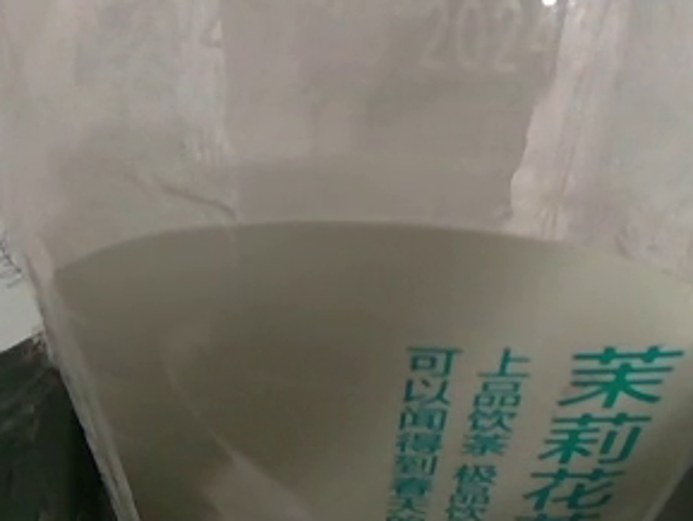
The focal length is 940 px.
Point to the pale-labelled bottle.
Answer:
[416, 181]

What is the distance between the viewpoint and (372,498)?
0.258ft

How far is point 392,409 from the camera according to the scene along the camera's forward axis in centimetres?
7.1

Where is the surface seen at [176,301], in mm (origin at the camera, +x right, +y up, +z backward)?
(-13, -3, -70)

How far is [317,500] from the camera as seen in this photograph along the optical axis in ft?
0.26

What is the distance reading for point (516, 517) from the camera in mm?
81

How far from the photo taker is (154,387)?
76 millimetres

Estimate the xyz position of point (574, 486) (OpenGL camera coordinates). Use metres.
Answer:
(0.019, -0.018, -0.079)

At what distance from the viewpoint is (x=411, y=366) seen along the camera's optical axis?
0.224 feet

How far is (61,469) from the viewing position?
0.293 ft

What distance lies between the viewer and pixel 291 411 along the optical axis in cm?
7.3
